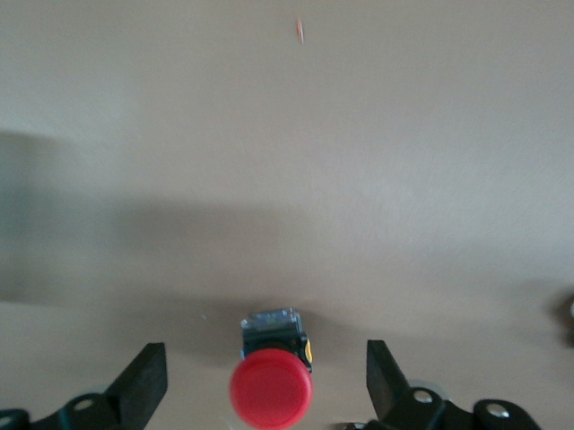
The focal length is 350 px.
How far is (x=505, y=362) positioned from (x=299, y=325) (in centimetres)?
15.5

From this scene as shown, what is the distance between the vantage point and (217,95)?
22.3 centimetres

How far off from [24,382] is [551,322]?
358mm

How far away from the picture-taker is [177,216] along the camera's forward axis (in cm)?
22.6

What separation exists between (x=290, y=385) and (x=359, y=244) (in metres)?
0.106

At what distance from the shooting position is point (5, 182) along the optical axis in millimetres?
222

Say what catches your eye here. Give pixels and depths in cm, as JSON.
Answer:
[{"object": "brown tabletop", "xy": [287, 161], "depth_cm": 22.6}, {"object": "red button", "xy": [272, 391], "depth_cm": 15.4}]

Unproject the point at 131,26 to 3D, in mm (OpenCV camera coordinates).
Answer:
(-101, -123, 219)

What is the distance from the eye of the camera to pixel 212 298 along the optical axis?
23.0 cm

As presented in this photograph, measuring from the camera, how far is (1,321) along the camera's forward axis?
22.7cm

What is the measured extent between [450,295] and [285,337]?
0.400 feet

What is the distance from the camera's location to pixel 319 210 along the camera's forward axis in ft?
0.749

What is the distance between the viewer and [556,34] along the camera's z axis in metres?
0.226

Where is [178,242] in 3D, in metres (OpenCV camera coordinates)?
(-0.073, 0.015, 0.227)

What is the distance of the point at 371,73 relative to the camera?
8.84 inches
